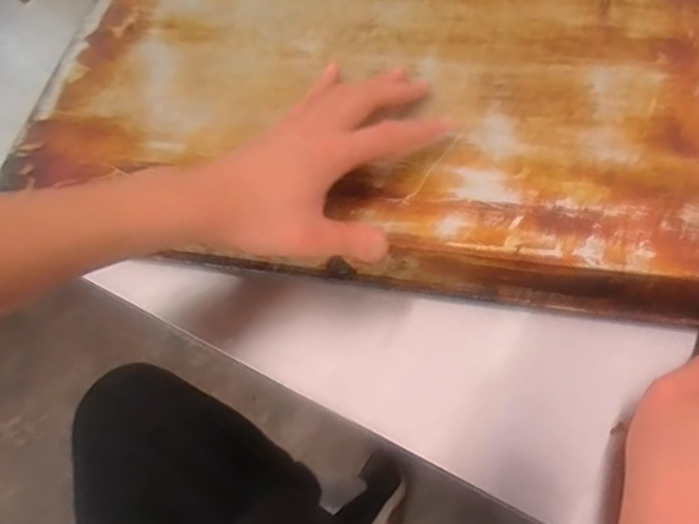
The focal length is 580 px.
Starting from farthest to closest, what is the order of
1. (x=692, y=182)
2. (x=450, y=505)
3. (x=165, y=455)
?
1. (x=450, y=505)
2. (x=165, y=455)
3. (x=692, y=182)

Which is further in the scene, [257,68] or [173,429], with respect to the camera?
[173,429]

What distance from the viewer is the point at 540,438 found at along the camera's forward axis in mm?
858

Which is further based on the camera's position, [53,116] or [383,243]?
[53,116]

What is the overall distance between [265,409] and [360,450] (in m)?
0.227

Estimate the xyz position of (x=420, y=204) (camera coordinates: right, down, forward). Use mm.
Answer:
(51, -41, 403)

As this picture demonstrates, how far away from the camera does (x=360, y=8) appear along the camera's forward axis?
494mm

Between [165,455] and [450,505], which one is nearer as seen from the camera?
[165,455]

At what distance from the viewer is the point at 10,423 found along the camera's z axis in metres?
1.469

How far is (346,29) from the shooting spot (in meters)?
0.487

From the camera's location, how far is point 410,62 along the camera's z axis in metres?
0.455

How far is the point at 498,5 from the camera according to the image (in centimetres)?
46.0

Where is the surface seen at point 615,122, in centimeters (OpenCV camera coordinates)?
(19.3, -10.2, 39.2)

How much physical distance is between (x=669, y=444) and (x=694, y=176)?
0.607 ft

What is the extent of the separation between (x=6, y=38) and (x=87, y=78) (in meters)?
0.276

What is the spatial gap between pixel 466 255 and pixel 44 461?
1.353 meters

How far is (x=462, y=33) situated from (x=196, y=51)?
23.4 cm

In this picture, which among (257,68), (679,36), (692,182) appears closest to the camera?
(692,182)

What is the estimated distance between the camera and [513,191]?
391 mm

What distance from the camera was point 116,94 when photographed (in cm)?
52.4

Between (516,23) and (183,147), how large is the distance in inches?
11.32

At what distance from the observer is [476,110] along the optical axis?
0.422 m

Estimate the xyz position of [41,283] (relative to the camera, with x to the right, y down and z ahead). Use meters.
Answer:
(-0.186, 0.012, 0.382)
